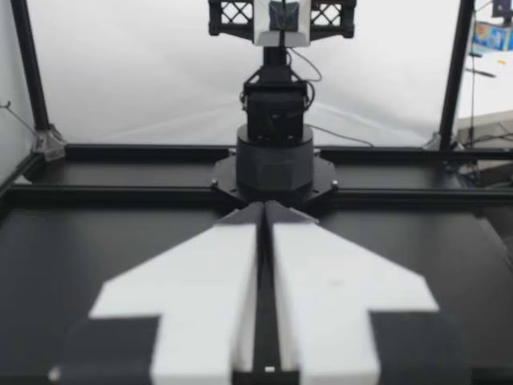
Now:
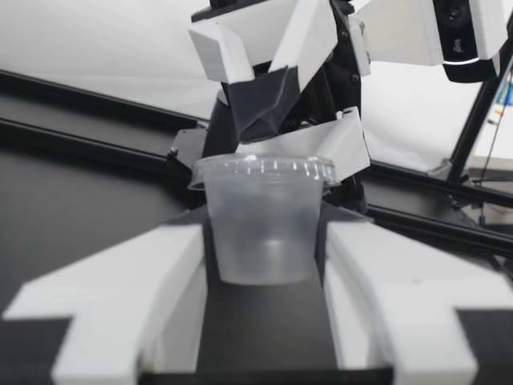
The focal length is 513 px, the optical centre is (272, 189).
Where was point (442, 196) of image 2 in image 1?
[439, 164]
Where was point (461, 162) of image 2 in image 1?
[448, 131]
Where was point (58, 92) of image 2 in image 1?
[121, 153]
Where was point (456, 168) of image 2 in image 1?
[445, 138]
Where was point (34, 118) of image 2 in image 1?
[110, 179]
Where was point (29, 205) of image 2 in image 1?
[126, 247]
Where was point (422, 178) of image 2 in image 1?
[417, 153]
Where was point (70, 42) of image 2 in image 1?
[118, 108]
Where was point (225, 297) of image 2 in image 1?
[268, 283]
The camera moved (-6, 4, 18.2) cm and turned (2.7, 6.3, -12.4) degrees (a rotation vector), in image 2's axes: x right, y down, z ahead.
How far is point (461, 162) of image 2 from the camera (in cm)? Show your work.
In image 1: (448, 131)
Lens distortion: small
Corrected for the turn = (448, 131) rotated by (-2.7, -6.3, 12.4) degrees = (392, 188)
Shift in x = 392 - 461 = -69 px
Pixels from centre = 392 - 272 = 120 px
Depth = (focal length * move right - pixels from centre * move ahead) / shift = (513 * (-6) - 120 * 18.2) / (-69) = (-3078 - 2184) / (-69) = -5262 / (-69) = 76.3 cm
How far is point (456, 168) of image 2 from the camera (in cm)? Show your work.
In image 1: (445, 138)
Lens distortion: small
Corrected for the turn = (445, 138) rotated by (-2.7, -6.3, 12.4) degrees = (388, 194)
Shift in x = 388 - 456 = -68 px
Pixels from centre = 388 - 272 = 116 px
Depth = (focal length * move right - pixels from centre * move ahead) / shift = (513 * (-6) - 116 * 18.2) / (-68) = (-3078 - 2111.2) / (-68) = -5189.2 / (-68) = 76.3 cm
